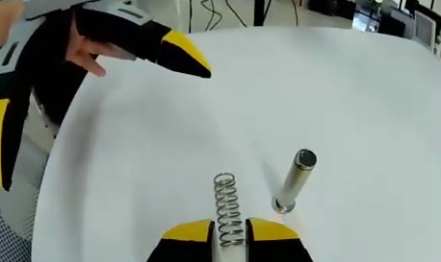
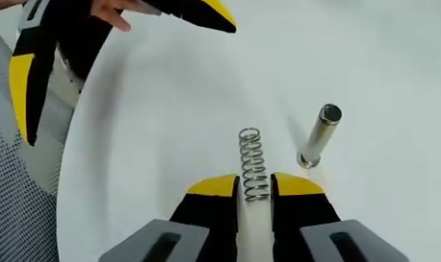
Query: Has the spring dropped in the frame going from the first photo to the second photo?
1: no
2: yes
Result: 1
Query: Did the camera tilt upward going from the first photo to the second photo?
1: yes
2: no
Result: 2
